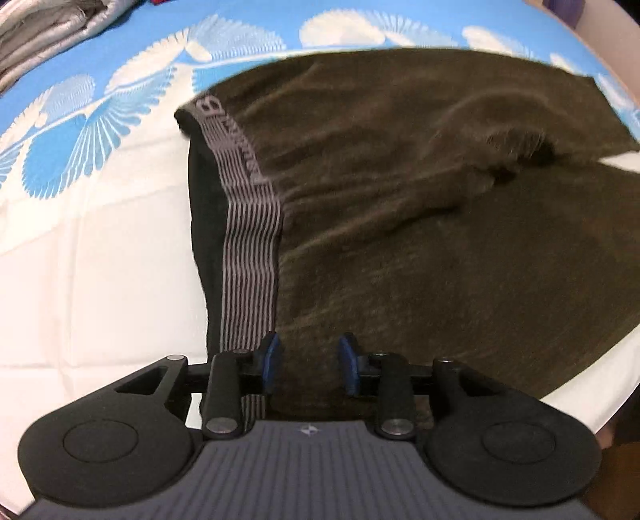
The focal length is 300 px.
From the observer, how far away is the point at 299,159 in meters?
0.240

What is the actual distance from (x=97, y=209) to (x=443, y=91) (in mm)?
409

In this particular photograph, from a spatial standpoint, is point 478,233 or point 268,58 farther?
point 268,58

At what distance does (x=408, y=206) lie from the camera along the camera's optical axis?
22.0 centimetres

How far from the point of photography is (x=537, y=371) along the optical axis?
193 mm

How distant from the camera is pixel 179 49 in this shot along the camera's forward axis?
330 mm

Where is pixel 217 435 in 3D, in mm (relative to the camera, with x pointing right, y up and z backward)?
(-22, -38, -57)

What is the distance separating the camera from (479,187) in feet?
0.758

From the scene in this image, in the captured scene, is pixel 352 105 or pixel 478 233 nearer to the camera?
pixel 478 233

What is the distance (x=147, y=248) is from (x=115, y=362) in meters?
0.101

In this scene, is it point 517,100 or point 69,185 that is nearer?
point 69,185

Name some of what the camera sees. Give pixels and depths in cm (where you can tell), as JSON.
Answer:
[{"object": "bed", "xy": [100, 280], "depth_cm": 21.8}, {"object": "waistband", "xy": [250, 248]}, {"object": "pants", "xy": [420, 224], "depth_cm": 22.1}]

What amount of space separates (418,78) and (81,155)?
42.4cm

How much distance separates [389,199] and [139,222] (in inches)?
8.58

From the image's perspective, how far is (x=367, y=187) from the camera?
0.220 metres

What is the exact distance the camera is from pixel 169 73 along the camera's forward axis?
308 millimetres

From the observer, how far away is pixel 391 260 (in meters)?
0.207

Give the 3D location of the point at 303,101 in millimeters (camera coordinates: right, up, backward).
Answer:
(-10, 165, -265)
